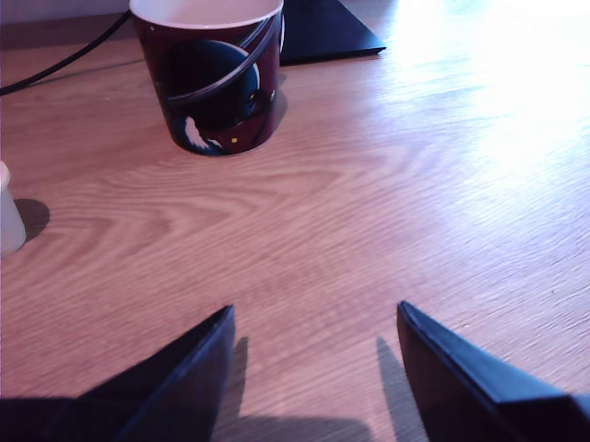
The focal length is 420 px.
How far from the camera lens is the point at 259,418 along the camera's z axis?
15.0 centimetres

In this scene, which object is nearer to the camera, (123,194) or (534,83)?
(123,194)

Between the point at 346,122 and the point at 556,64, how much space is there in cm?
22.0

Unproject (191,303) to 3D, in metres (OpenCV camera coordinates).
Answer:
(-0.045, 0.036, 0.185)

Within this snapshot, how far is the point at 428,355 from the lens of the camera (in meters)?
0.103

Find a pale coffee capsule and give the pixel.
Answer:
(10, 215)

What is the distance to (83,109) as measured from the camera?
0.988ft

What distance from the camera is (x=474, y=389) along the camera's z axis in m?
0.083

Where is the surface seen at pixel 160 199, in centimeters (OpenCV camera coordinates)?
(-7.4, -1.2, 23.4)

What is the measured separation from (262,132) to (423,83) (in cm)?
15.6

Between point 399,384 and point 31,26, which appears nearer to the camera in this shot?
point 399,384

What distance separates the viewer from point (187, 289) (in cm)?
19.0

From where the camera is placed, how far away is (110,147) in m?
0.268

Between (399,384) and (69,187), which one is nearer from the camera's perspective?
(399,384)

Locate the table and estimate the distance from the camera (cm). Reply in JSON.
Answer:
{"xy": [369, 222], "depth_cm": 22.4}

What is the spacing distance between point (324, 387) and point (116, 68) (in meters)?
0.312

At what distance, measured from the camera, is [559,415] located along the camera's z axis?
5.9cm

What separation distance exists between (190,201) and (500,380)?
0.606 feet

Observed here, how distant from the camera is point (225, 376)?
12.1 centimetres
